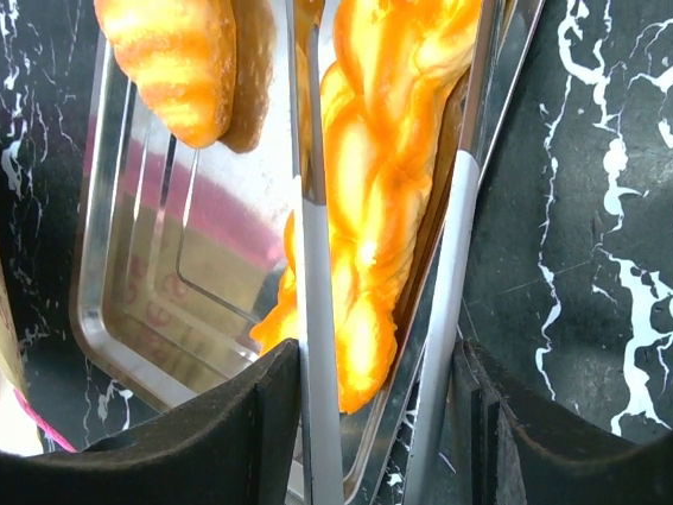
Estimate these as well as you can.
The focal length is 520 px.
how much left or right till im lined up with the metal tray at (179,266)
127 millimeters left
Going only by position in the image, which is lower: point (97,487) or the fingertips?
point (97,487)
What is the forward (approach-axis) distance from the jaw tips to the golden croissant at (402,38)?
122 millimeters
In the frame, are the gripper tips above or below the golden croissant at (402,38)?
below
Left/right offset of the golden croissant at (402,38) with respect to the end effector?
9 millimeters right
